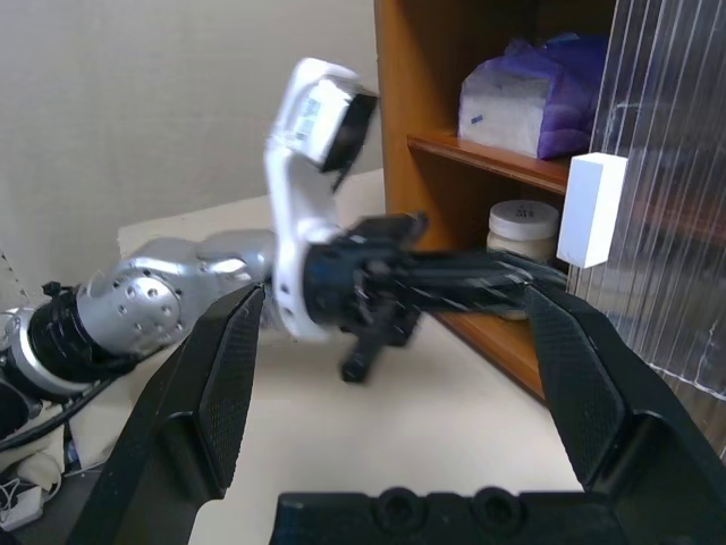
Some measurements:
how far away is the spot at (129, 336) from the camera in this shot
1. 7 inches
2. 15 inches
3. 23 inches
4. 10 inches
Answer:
4. 10 inches
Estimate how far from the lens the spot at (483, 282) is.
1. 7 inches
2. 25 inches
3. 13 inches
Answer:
1. 7 inches
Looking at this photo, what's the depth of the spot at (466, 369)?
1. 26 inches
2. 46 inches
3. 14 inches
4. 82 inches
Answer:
3. 14 inches
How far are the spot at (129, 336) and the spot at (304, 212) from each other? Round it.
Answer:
5 inches
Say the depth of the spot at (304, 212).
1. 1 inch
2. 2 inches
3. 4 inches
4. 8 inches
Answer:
4. 8 inches
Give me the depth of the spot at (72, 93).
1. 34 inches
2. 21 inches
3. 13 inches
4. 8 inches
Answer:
1. 34 inches
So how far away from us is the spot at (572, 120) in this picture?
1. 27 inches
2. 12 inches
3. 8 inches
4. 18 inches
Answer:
2. 12 inches
